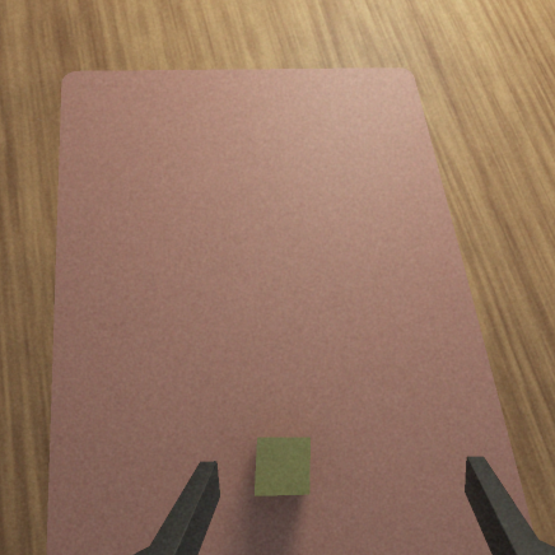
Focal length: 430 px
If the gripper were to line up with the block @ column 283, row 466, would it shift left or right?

Left!

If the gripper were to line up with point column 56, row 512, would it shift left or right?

Left!

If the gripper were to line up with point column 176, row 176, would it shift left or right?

Left!

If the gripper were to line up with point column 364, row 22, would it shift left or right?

Right!

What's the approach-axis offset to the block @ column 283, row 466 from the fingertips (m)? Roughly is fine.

It's 0.09m.

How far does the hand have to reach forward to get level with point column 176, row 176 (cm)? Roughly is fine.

21cm or so.

